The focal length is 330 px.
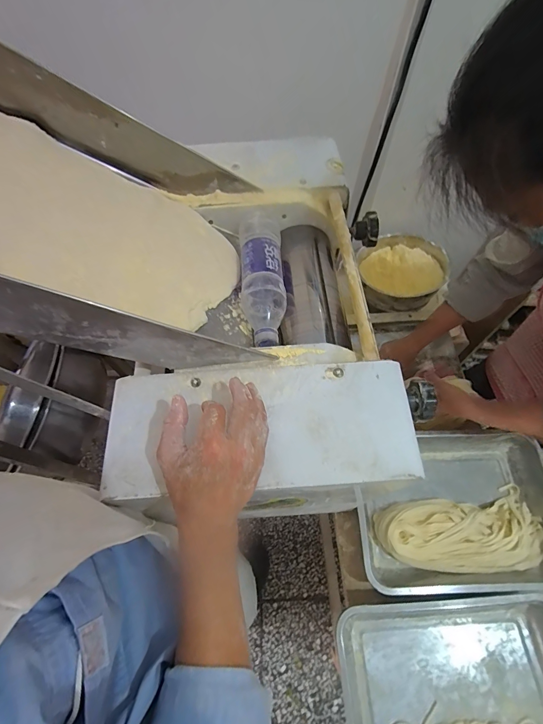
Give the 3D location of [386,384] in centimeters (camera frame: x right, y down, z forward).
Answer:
(12.7, 2.7, 35.9)

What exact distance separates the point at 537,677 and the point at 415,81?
111.9 centimetres

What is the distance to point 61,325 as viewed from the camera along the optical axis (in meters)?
0.305

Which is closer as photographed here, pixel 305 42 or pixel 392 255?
pixel 305 42

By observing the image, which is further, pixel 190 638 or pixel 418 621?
pixel 418 621

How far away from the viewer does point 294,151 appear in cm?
57.0

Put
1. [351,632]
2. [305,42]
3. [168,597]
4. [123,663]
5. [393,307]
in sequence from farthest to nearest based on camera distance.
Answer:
[393,307], [305,42], [351,632], [168,597], [123,663]

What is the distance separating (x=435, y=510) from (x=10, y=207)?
815 mm

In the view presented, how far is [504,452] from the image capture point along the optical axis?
2.320 ft

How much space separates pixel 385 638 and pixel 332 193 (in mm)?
773

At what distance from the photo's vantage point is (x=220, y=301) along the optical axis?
482mm

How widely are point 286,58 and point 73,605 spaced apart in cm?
86.0

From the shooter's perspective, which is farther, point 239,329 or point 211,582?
point 239,329

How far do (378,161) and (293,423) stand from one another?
75.4 centimetres

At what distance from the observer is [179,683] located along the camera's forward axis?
22.7cm

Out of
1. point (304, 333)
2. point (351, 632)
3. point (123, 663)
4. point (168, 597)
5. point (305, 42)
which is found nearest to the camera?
point (123, 663)

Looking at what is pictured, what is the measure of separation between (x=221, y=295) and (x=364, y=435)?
28.5 centimetres

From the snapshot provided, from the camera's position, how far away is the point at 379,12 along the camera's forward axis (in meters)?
0.604

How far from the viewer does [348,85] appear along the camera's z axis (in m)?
0.709

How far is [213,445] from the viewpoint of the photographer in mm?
257

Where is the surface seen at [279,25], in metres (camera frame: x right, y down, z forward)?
(0.014, -0.562, 0.585)

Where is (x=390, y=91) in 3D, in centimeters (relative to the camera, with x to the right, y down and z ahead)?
(24.5, -55.3, 70.6)

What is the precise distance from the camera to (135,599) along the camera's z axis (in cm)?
28.9
